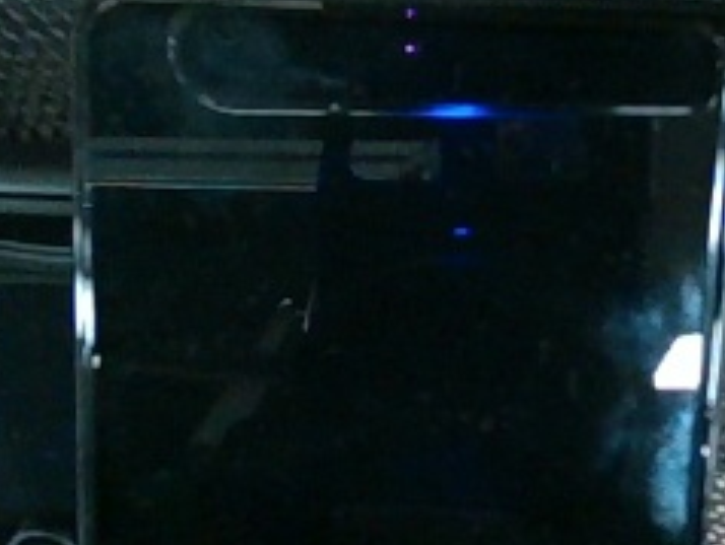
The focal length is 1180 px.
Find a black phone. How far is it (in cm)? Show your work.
Pixel: (409, 235)
Opposite edges: (83, 485), (705, 485)
Span in the image = 705 - 83 = 622 px
Physical span ≈ 7.4 cm
Depth = focal length * physical span / span in the image = 1180 * 7.4 / 622 = 14.0 cm
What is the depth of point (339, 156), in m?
0.136
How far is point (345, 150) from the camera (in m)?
0.136
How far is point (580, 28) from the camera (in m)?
0.131
